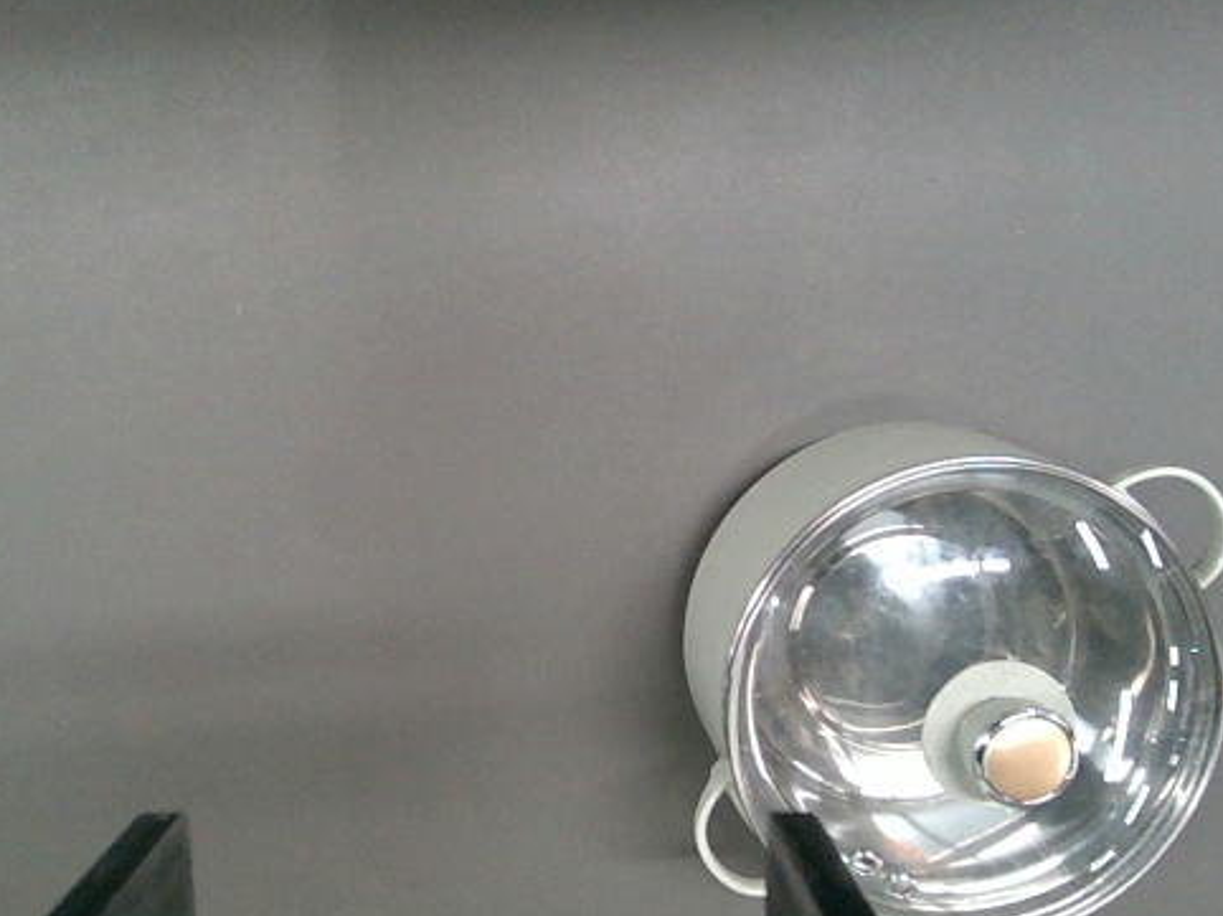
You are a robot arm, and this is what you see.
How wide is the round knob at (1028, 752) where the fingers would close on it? 4.4 centimetres
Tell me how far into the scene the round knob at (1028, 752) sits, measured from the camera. 41.9 centimetres
